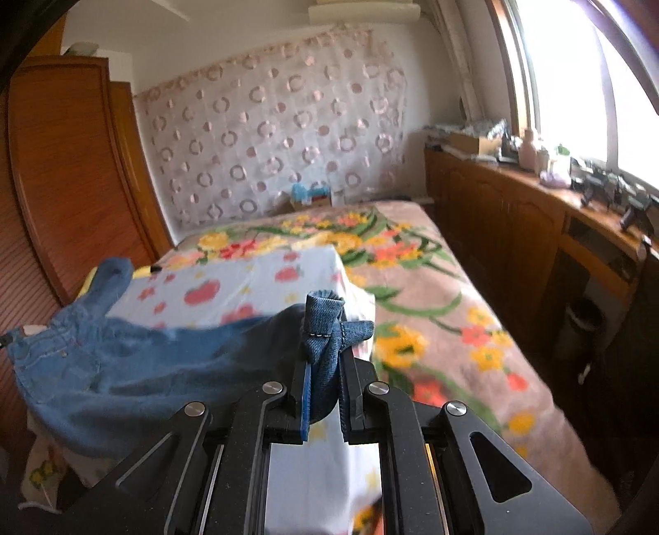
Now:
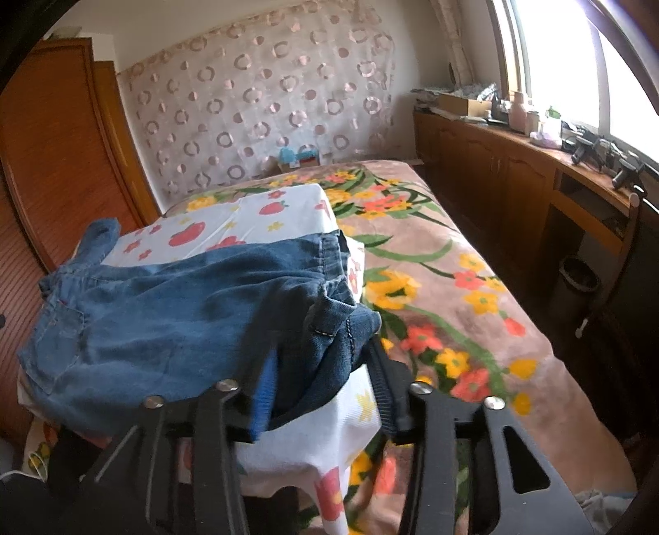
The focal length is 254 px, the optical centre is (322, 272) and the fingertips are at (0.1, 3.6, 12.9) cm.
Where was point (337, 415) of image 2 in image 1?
[348, 490]
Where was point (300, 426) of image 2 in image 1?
[318, 500]
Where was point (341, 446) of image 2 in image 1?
[350, 514]
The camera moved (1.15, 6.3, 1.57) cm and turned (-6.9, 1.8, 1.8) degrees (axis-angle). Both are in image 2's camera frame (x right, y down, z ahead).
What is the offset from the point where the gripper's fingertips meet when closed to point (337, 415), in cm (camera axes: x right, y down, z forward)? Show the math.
In image 1: (348, 490)
Lens distortion: too large to triangulate
Estimated depth ≈ 15.1 cm
Right of the camera ≈ 1.0 cm
Down from the camera ≈ 9.6 cm
From the fingertips = (right, down, depth) - fingertips = (1.0, 9.6, 15.1) - (0.1, 3.6, 12.9) = (0.9, 6.0, 2.2) cm
Between the fingers? no
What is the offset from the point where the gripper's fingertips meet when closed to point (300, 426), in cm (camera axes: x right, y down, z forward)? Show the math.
In image 1: (318, 500)
Lens distortion: too large to triangulate
Estimated depth ≈ 14.3 cm
Right of the camera ≈ -1.4 cm
Down from the camera ≈ 10.1 cm
From the fingertips = (right, down, depth) - fingertips = (-1.4, 10.1, 14.3) - (0.1, 3.6, 12.9) = (-1.5, 6.5, 1.4) cm
Between the fingers? no
